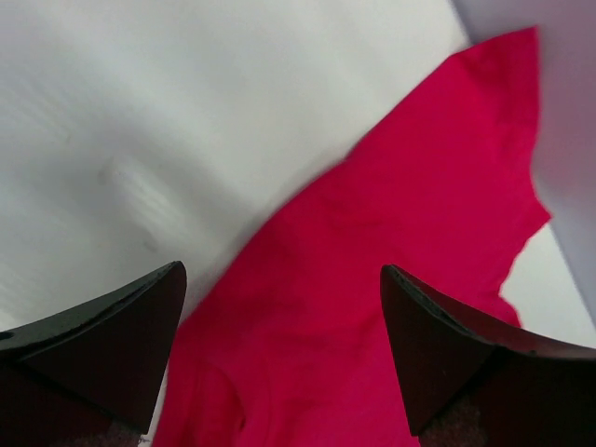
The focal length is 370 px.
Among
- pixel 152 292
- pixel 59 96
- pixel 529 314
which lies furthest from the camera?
pixel 529 314

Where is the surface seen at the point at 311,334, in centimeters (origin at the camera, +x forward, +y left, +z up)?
(23.6, -1.0, -6.9)

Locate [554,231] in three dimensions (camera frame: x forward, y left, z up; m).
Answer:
(0.374, -0.267, -0.004)

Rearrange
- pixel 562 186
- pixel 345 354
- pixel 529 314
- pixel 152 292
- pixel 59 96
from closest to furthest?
1. pixel 152 292
2. pixel 59 96
3. pixel 345 354
4. pixel 562 186
5. pixel 529 314

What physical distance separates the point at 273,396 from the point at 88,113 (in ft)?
0.615

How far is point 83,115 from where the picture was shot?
0.161m

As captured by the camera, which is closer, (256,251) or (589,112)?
(256,251)

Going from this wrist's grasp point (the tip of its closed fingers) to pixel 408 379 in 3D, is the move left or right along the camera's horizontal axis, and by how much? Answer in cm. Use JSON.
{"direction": "right", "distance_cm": 3.9}

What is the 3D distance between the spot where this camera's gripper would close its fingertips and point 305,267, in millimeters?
79

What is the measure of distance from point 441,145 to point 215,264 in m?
0.185

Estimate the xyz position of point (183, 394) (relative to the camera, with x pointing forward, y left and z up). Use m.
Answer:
(0.197, 0.061, -0.090)

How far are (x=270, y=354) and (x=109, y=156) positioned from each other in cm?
14.2

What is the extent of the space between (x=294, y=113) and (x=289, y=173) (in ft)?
0.115

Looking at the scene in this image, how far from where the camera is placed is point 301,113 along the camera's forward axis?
0.703 feet

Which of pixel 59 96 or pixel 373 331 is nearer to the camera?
pixel 59 96

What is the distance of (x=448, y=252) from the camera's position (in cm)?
29.1

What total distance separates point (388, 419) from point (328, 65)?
26.3 cm

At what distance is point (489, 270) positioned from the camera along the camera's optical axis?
0.323m

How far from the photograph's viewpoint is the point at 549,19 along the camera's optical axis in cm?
22.9

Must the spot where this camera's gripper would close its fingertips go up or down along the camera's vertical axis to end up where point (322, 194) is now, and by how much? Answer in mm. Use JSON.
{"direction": "up", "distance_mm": 38}

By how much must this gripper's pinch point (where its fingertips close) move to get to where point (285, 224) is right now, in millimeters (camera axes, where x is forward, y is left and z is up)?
(67, 1, 19)

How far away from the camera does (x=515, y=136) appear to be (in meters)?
0.301

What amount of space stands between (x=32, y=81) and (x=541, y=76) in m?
0.311

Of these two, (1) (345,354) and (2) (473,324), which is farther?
(1) (345,354)

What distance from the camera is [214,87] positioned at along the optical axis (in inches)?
7.39

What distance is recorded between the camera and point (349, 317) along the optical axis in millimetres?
249

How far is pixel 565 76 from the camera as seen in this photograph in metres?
0.249
